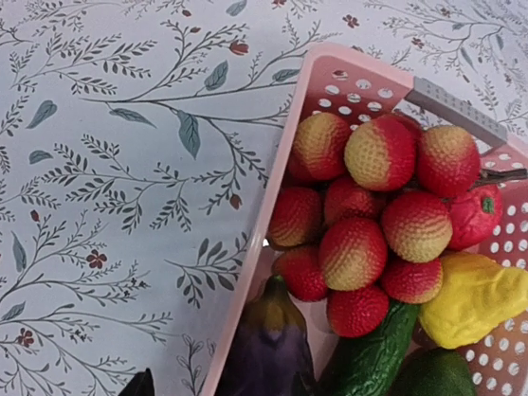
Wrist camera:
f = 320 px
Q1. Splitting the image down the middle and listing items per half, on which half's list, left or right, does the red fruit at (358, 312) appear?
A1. Right.

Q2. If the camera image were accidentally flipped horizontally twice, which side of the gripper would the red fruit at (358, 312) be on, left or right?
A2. Right.

